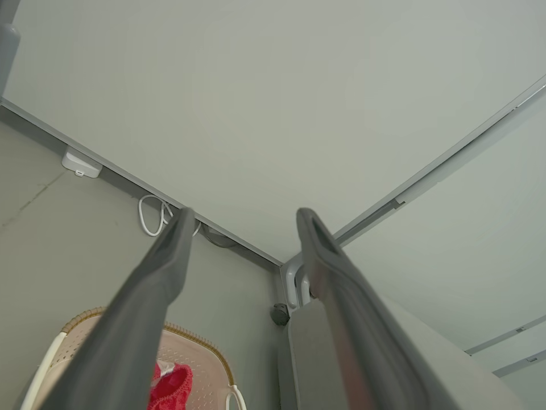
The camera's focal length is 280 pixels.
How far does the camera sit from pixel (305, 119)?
around 68.4 cm
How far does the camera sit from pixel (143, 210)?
around 78.9 cm
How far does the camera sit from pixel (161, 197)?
around 78.1 cm
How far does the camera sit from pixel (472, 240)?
around 97.6 cm
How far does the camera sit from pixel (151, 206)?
around 82.3 cm
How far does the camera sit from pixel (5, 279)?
around 45.4 cm
